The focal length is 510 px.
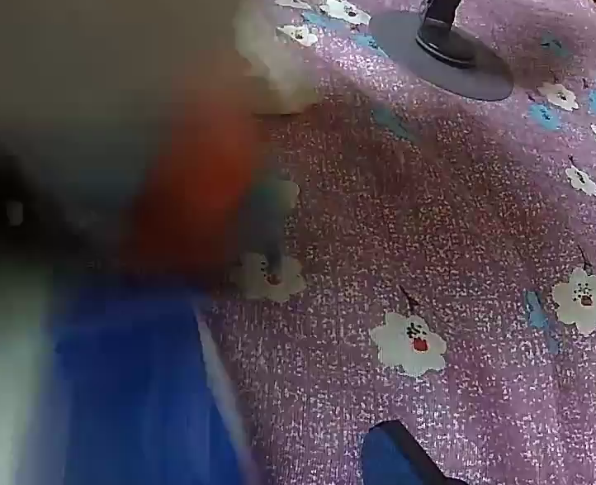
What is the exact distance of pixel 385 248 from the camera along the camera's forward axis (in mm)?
149

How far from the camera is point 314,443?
109mm

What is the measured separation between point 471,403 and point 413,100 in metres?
0.126

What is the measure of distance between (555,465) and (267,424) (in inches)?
3.33

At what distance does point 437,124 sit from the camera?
19.8cm

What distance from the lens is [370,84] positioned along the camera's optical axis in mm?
203

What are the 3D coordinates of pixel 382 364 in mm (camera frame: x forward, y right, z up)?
(125, 22, -30)

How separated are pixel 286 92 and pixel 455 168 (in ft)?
0.225

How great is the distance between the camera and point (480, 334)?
13.9 centimetres

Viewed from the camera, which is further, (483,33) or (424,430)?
(483,33)

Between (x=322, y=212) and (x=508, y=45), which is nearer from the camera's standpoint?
(x=322, y=212)

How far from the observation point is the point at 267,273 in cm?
13.4

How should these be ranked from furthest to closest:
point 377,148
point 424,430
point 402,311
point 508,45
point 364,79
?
1. point 508,45
2. point 364,79
3. point 377,148
4. point 402,311
5. point 424,430

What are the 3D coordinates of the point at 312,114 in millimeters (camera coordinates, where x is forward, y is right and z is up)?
(182, 7, 46)

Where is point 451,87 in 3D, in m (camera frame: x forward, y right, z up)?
(0.219, 0.074, 0.069)

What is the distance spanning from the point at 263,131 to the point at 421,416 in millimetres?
103

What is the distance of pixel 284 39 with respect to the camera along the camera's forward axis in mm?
213

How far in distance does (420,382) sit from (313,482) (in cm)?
3.9

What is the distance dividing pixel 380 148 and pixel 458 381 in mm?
86

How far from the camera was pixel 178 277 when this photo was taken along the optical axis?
127mm

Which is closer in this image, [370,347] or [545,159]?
[370,347]

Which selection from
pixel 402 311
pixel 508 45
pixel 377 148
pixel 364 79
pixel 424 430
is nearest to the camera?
pixel 424 430

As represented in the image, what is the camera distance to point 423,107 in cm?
20.2
